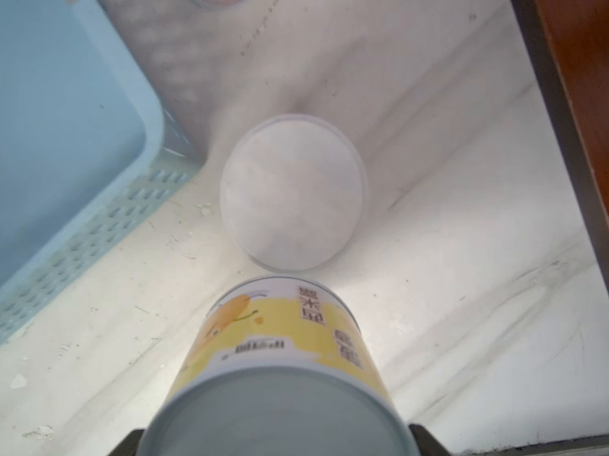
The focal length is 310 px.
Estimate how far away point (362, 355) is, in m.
0.088
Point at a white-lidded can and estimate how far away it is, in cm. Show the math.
Position in the image: (292, 194)
Edges: (239, 246), (347, 138)
Size in pixels = sqrt((347 - 239)**2 + (246 - 138)**2) = 153 px
Actual size ~ 6.4 cm
Distance = focal length * actual size / size in pixels = 310 * 6.4 / 153 = 13.0 cm
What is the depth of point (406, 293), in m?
0.211
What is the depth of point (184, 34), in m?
0.200
